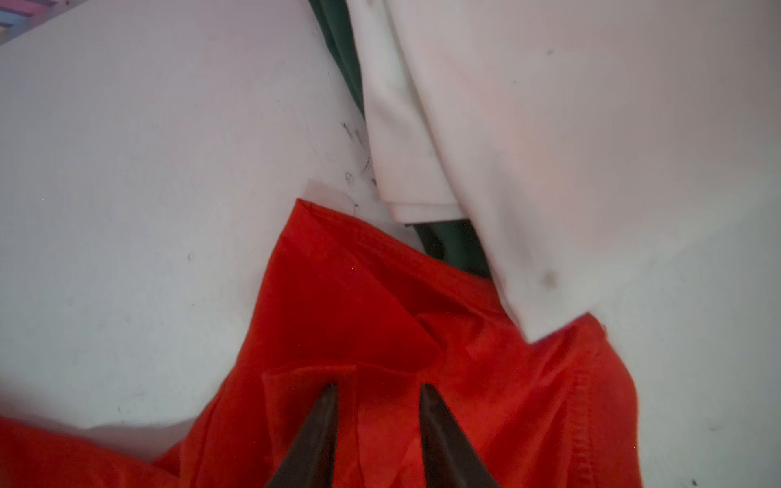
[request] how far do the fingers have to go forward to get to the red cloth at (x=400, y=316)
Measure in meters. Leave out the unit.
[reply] 0.043
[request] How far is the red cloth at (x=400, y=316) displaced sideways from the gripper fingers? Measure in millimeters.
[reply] right 12
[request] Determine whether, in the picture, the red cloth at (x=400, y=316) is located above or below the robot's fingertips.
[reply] above
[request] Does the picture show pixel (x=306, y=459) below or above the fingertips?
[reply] below
